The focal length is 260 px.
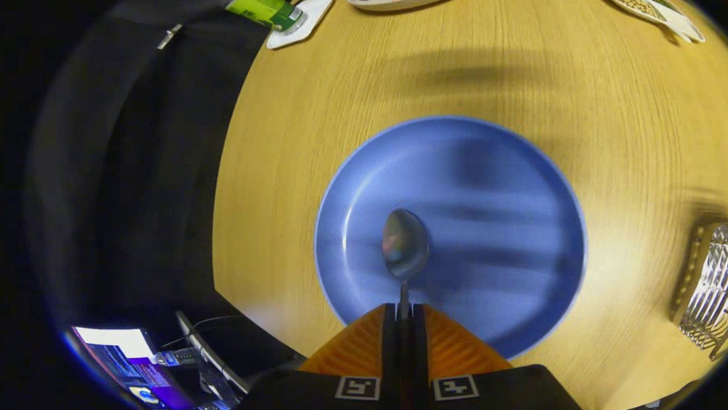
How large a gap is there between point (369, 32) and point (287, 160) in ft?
0.694

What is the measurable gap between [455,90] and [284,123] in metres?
0.227

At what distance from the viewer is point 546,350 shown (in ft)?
0.449

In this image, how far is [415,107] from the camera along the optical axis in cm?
21.7

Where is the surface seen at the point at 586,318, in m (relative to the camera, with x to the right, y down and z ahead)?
(0.159, 0.099, 0.123)

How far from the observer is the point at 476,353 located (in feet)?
0.260

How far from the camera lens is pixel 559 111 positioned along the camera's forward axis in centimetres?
14.4

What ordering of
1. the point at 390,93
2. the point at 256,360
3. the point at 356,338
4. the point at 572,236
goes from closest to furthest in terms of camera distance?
the point at 356,338, the point at 572,236, the point at 390,93, the point at 256,360

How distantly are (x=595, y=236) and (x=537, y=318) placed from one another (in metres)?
0.078

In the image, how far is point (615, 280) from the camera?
112 millimetres

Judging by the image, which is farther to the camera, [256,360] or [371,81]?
[256,360]

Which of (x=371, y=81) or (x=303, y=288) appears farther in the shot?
(x=303, y=288)

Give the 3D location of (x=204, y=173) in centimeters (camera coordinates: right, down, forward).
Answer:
(-53.6, -11.6, 75.3)

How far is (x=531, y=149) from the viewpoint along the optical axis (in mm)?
134

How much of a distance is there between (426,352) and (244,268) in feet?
1.167

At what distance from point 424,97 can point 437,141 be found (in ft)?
0.205

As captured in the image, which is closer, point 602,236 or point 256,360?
point 602,236

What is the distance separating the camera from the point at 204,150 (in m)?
0.735

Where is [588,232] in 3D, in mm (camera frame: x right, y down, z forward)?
(153, 22, 131)

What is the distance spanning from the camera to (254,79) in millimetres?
408

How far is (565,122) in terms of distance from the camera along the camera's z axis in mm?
142

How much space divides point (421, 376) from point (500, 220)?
0.133m

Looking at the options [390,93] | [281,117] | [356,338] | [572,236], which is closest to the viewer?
[356,338]
